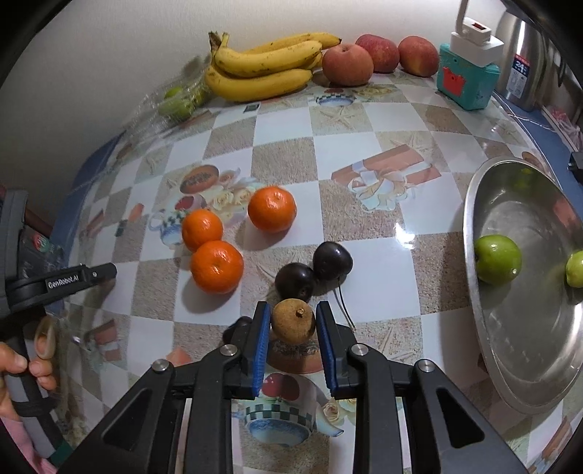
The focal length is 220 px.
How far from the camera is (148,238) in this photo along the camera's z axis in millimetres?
217

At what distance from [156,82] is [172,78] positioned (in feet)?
0.148

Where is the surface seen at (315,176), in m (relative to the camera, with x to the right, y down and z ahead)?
(0.023, -0.068, 0.195)

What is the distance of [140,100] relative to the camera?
1.141 ft

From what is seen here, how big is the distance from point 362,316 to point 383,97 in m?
0.266

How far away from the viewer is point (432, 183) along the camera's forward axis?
166 mm

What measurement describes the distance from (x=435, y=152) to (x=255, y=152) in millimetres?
191

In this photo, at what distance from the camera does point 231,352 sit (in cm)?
7.6

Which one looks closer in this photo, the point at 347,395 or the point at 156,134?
the point at 347,395

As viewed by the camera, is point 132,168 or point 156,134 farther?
point 156,134

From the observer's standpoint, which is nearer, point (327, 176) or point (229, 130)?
point (327, 176)

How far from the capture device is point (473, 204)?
11.9 cm

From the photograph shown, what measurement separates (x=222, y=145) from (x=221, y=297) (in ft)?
0.597

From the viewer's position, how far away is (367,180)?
0.181 meters

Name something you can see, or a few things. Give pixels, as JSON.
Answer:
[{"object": "steel kettle", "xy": [525, 61]}, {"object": "teal box", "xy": [466, 84]}, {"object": "steel bowl", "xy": [528, 346]}]

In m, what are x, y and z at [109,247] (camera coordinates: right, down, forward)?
(-0.248, -0.005, 0.234)

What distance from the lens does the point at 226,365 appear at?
7.0cm

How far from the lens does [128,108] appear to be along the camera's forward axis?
0.357m
